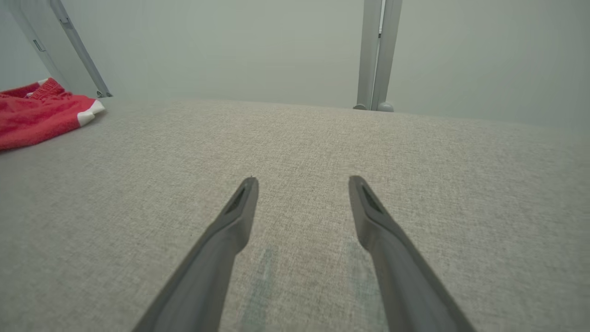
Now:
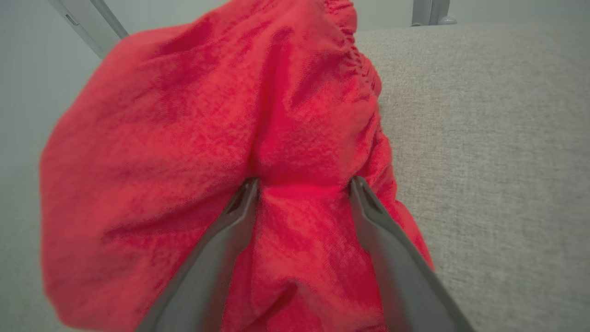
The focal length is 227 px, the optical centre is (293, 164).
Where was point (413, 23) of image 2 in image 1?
[357, 104]
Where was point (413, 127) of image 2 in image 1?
[309, 198]
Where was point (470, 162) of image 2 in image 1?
[347, 238]
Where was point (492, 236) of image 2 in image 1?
[349, 318]
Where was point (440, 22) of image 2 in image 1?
[380, 106]
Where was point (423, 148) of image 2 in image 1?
[311, 220]
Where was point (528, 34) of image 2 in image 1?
[424, 127]
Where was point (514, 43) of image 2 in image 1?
[411, 134]
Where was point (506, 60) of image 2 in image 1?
[401, 147]
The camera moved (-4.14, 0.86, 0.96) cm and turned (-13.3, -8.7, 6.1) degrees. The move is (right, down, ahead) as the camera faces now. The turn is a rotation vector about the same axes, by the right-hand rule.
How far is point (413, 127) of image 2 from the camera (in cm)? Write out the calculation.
Same point in image 1: (309, 198)
Lens distortion: small
With the camera's turn undone = (309, 198) rotated by (13.3, 8.7, -6.1) degrees = (345, 141)
Parallax in x = 345 - 413 = -68 px
Pixels from centre = 345 - 293 = 52 px
Depth = (focal length * move right - pixels from centre * move ahead) / parallax = (227 * (-4.14) - 52 * 0.96) / (-68) = (-939.78 - 49.92) / (-68) = -989.7 / (-68) = 14.6 cm
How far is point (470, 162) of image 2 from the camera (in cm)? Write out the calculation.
Same point in image 1: (347, 238)
Lens distortion: small
With the camera's turn undone = (347, 238) rotated by (13.3, 8.7, -6.1) degrees = (387, 177)
Parallax in x = 387 - 470 = -83 px
Pixels from centre = 387 - 293 = 94 px
Depth = (focal length * move right - pixels from centre * move ahead) / parallax = (227 * (-4.14) - 94 * 0.96) / (-83) = (-939.78 - 90.24) / (-83) = -1030.02 / (-83) = 12.4 cm
